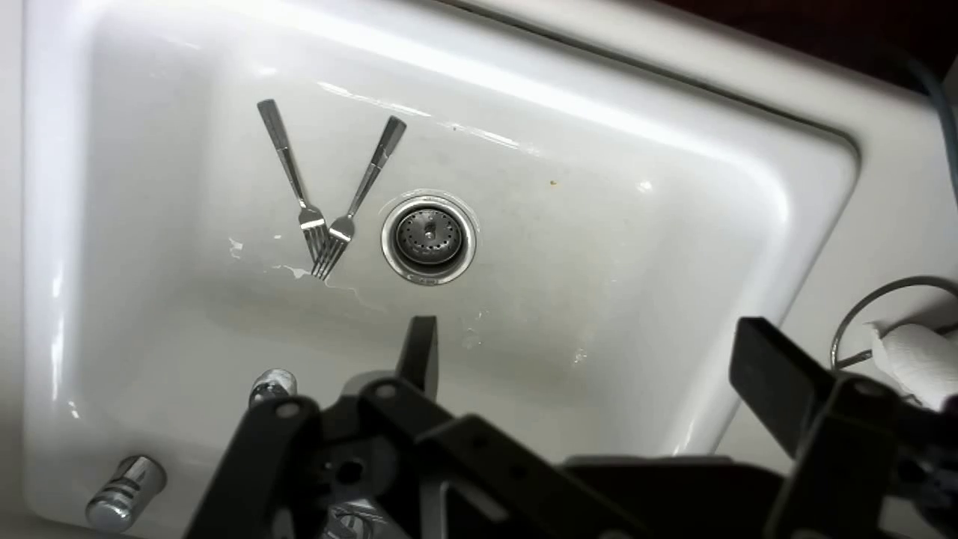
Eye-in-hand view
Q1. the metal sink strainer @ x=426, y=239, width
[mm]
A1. 112

